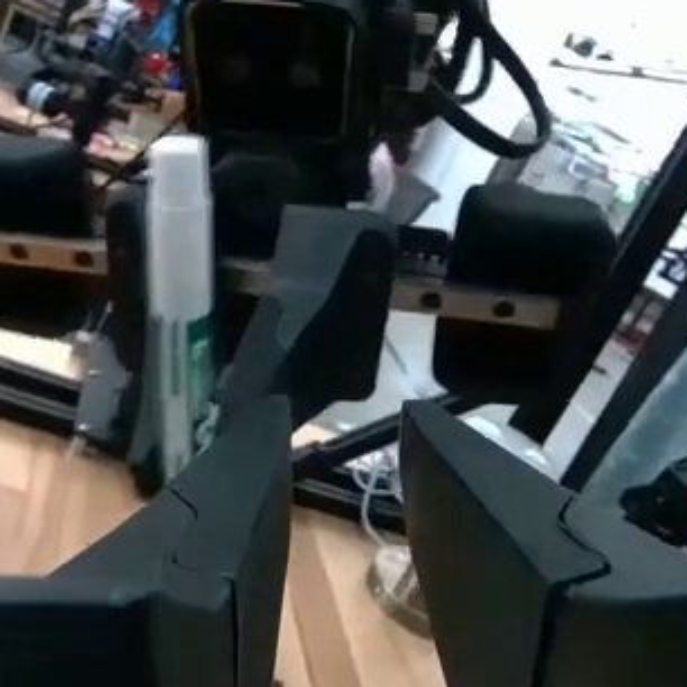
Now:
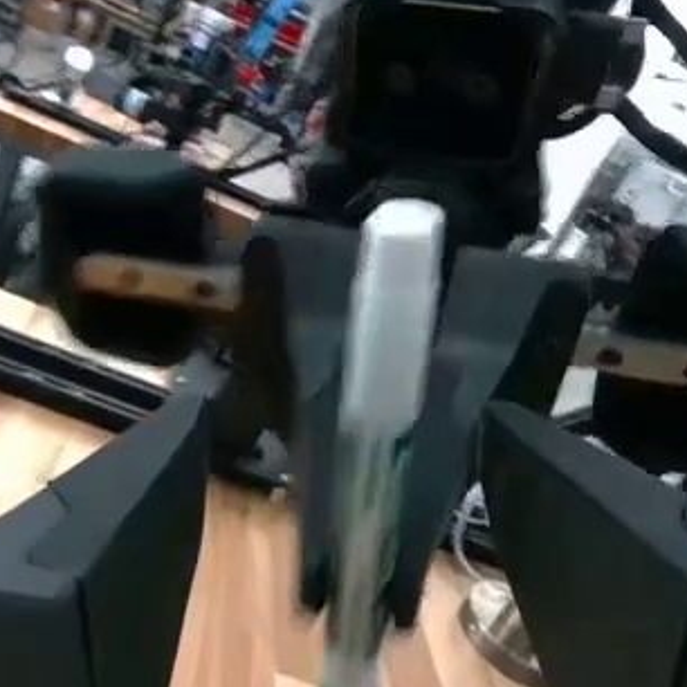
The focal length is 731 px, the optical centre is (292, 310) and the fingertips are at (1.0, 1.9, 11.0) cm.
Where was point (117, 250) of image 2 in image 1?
[5, 227]
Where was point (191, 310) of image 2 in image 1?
[73, 278]
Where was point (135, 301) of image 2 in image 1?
[22, 270]
